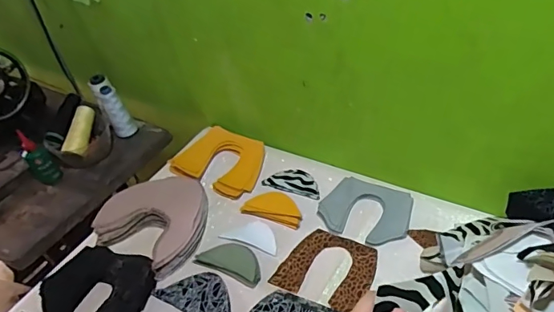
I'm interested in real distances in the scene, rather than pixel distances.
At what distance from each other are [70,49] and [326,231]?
0.743 meters

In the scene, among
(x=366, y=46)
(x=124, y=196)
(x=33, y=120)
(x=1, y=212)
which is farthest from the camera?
(x=33, y=120)

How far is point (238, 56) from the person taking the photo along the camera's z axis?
831 mm

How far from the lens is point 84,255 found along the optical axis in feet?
2.542

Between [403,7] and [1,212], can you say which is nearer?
[403,7]

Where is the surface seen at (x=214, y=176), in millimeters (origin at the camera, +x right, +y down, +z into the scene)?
(-114, 41, 889)

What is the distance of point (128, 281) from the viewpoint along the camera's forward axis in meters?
0.733

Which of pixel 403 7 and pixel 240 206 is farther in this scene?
pixel 240 206

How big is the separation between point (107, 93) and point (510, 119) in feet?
2.504

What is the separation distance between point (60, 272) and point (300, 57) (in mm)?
510

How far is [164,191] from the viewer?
2.772 ft

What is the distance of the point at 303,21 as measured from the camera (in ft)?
2.297

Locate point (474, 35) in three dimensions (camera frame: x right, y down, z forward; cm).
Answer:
(23.7, -14.4, 54.1)

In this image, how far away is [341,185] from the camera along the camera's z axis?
0.810 meters

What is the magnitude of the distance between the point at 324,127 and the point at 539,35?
405 millimetres

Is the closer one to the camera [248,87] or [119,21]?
[248,87]

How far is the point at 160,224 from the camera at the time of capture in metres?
0.827

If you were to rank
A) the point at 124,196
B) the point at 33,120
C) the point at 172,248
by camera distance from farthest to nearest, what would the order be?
the point at 33,120
the point at 124,196
the point at 172,248

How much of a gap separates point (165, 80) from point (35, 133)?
0.328 m

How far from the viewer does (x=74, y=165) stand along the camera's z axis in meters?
0.988

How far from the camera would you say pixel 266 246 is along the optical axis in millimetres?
751

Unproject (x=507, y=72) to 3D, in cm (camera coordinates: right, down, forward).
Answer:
(28.1, -10.2, 54.1)

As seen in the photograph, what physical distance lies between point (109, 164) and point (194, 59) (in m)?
0.289
